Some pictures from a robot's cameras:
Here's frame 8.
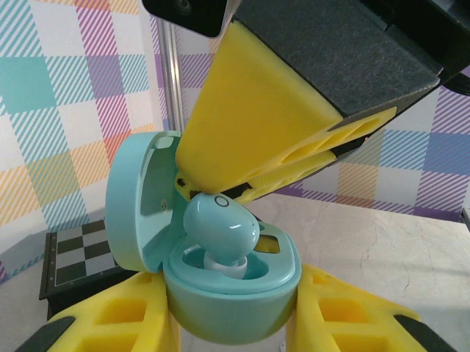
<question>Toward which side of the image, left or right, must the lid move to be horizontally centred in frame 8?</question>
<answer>right</answer>
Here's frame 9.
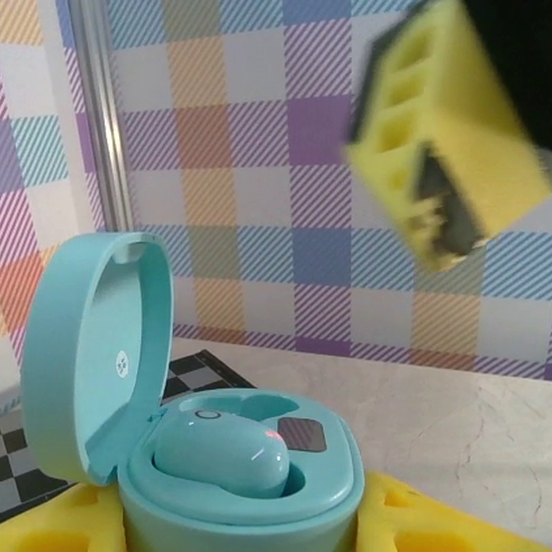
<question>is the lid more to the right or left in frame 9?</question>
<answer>left</answer>
